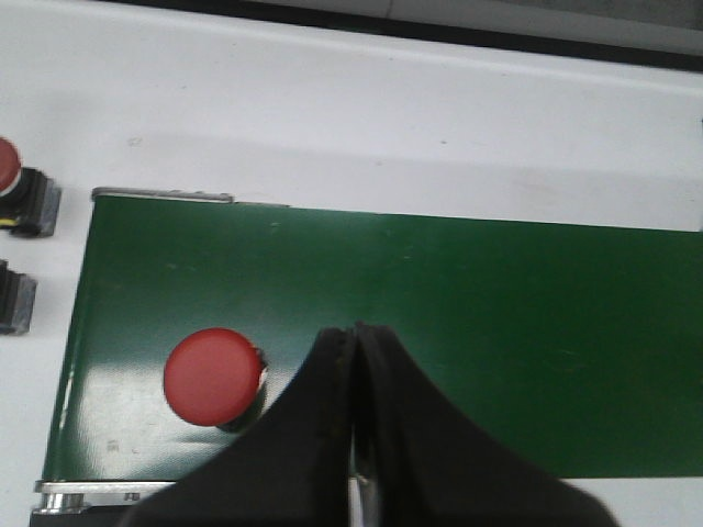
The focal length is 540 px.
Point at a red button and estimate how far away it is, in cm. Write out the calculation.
Pixel: (213, 370)
Edges: (213, 328), (213, 425)
Span in the image = 425 - 328 = 97 px
Physical span ~ 3.8 cm
Depth = focal length * physical span / span in the image = 540 * 3.8 / 97 = 21.2 cm
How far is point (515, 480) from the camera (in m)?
0.064
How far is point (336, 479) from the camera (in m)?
0.070
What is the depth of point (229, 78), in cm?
41.4
